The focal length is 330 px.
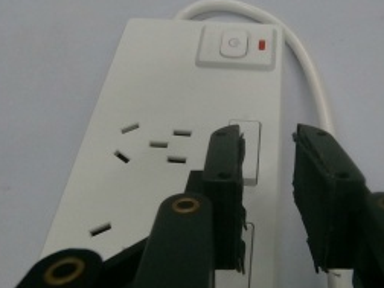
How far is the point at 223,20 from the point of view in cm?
20.7

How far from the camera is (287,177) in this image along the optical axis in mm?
153

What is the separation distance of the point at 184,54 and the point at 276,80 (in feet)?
0.157

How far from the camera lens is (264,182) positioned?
0.129 m

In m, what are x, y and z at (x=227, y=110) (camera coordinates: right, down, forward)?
(0.016, -0.015, 0.148)

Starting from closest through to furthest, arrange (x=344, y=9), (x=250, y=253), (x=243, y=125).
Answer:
(x=250, y=253) < (x=243, y=125) < (x=344, y=9)

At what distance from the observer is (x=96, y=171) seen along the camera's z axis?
0.467 feet

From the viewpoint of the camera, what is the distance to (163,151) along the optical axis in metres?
0.142

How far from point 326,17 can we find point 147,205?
0.161m

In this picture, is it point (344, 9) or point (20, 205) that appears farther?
point (344, 9)

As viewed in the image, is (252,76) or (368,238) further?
(252,76)

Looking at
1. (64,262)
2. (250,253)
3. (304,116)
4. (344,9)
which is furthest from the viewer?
(344,9)

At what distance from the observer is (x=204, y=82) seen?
0.157 meters

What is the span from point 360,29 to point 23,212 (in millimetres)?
210

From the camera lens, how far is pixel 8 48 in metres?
0.222

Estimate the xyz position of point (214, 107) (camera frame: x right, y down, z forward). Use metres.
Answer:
(0.010, -0.017, 0.149)

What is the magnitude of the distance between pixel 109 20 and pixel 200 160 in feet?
0.443

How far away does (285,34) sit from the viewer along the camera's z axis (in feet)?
0.616

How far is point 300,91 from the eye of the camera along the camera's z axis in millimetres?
175

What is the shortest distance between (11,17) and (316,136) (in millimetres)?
229

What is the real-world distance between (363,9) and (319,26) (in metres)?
0.033

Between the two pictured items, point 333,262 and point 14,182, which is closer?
point 333,262

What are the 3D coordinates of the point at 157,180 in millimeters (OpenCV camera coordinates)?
(-13, 15, 136)
